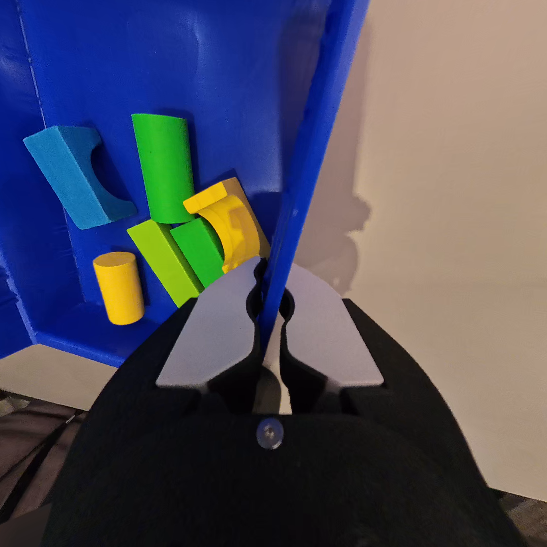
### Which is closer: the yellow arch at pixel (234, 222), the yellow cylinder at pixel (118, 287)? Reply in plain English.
Closer: the yellow arch

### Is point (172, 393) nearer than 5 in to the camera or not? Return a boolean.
true

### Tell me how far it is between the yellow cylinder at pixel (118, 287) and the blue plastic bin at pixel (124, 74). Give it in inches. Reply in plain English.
Roughly 5.9 in in a straight line.

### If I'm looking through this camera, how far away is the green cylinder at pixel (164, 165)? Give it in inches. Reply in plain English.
5.5 in, roughly.

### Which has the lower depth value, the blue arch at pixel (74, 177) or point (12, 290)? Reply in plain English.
That would be the blue arch at pixel (74, 177).

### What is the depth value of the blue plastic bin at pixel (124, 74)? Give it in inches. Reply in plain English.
I'd say 5.7 in.

